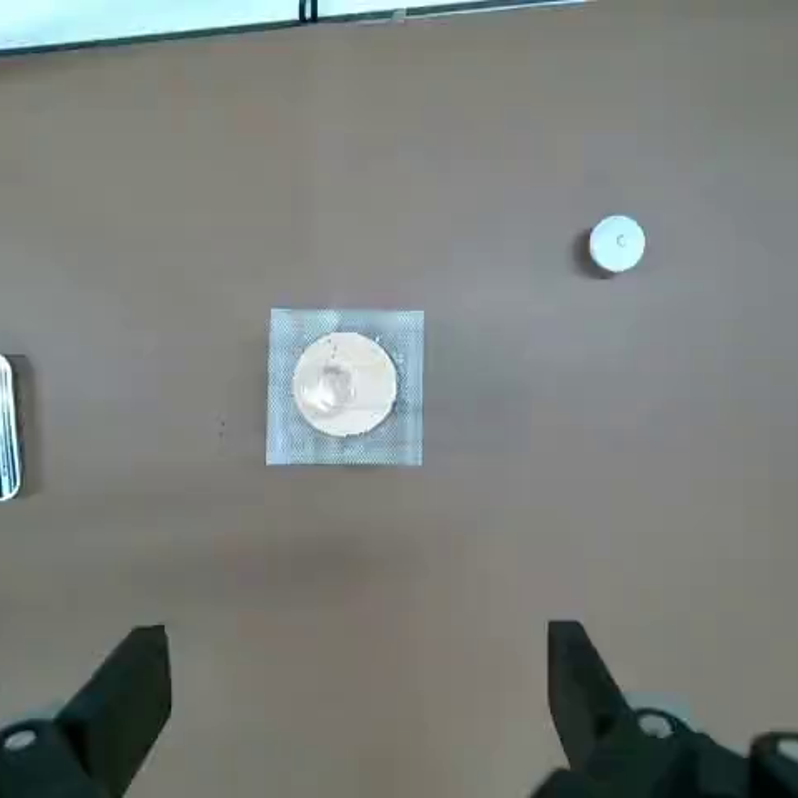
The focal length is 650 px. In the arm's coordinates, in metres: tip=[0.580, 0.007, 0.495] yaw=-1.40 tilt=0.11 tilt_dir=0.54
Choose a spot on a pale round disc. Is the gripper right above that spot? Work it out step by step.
Pale round disc: pixel (343, 386)
Where the gripper would land: (408, 462)
Gap right in the picture ≈ -0.051 m
Gap up in the picture ≈ 0.062 m
Picture right, in the arm's axes = (cos(yaw), sin(yaw)) = (cos(-1.40), sin(-1.40)) = (0.170, -0.985)
Picture up, in the arm's axes = (-sin(yaw), cos(yaw)) = (0.985, 0.170)
Move = gap right × picture right + gap up × picture up = -0.051 × (0.170, -0.985) + 0.062 × (0.985, 0.170) = (0.052, 0.061) m
Goal = tip + move = (0.580, 0.007) + (0.052, 0.061) = (0.632, 0.068) m
Distance to move = √(0.052² + 0.061²) = 0.080 m
Lined up (within 0.02 m)? 0.080 ≥ 0.02, so no
